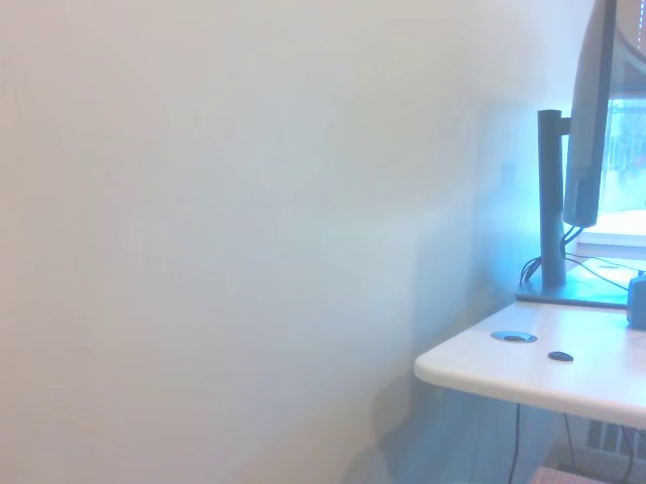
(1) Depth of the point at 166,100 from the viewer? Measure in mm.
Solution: 552
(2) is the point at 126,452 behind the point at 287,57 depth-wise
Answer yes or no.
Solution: No.
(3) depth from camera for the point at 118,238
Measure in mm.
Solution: 524
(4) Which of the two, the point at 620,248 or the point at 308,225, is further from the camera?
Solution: point at 620,248
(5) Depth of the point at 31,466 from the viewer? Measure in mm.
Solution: 470
